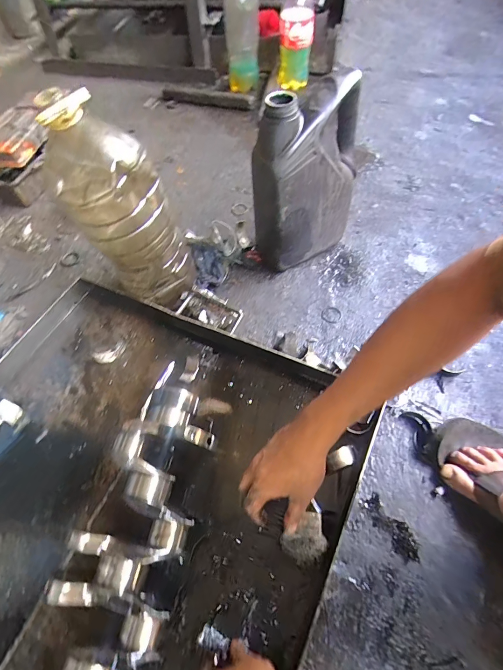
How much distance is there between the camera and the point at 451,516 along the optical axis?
521 millimetres

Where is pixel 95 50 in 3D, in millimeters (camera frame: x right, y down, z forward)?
(-618, -1128, 1340)

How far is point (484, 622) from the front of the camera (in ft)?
1.50

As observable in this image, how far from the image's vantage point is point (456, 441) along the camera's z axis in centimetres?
55.7

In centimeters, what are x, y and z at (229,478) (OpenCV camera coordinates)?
(-3.7, 23.9, 56.2)

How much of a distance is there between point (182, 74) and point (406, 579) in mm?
1660

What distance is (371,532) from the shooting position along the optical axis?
519mm

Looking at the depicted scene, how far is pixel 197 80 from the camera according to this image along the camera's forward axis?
1.31 meters

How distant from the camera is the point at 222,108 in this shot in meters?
1.16

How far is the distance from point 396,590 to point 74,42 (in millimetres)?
1971

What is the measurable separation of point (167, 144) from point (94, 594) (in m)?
1.18

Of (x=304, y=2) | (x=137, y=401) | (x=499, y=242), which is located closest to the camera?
(x=499, y=242)

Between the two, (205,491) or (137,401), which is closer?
(205,491)

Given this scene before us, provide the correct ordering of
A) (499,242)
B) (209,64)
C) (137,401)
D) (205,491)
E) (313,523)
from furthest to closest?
(209,64) → (137,401) → (205,491) → (313,523) → (499,242)

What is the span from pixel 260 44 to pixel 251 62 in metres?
0.06

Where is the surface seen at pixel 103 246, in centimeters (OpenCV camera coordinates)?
(-25.3, -15.1, 57.8)

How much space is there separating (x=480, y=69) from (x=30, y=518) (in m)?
1.77

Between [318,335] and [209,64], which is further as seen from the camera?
[209,64]

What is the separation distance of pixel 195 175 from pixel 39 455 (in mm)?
834

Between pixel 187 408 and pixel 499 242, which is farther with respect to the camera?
pixel 187 408

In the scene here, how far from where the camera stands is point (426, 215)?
86.3 centimetres

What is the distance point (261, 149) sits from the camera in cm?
56.6

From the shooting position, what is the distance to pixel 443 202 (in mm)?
872
